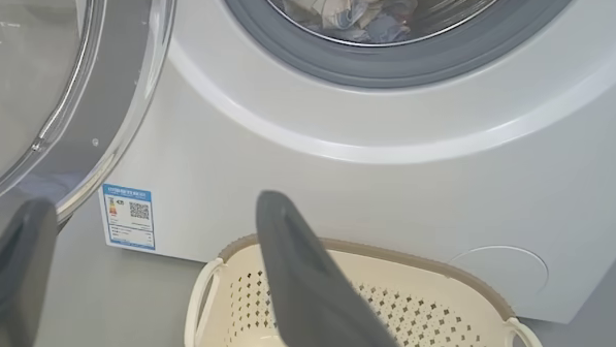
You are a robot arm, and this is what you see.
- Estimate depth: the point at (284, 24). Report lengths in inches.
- Roughly 18.9in.
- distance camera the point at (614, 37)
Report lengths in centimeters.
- I'd say 47.4cm.
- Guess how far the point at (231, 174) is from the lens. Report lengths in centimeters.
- 55.8cm.
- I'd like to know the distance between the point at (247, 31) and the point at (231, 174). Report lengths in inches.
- 6.4in or so.
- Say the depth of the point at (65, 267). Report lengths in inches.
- Looks like 24.8in.
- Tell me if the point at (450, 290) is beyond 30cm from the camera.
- Yes.
